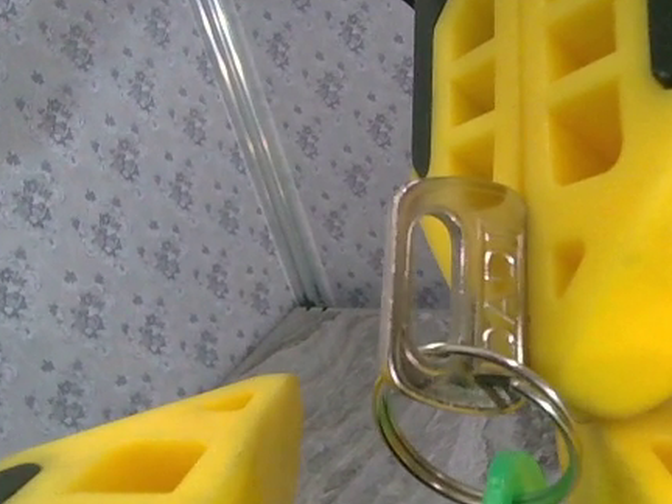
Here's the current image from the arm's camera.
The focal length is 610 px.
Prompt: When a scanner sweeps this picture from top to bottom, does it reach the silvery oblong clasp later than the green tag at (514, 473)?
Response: No.

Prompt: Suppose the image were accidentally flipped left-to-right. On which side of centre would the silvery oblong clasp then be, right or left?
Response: Left.

